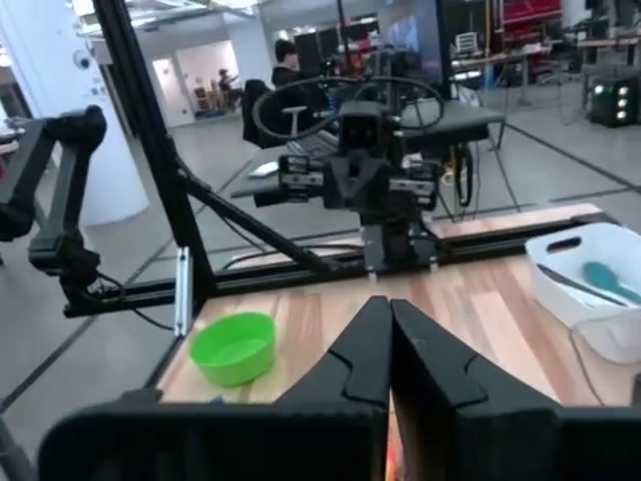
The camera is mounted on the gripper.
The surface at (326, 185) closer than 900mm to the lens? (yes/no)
Yes
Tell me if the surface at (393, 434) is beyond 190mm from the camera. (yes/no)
Yes
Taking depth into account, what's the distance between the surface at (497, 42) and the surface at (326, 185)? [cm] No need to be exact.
513cm
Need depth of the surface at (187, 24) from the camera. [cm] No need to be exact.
471cm
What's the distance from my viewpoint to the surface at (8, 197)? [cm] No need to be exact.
72cm
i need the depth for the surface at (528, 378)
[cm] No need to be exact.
48cm
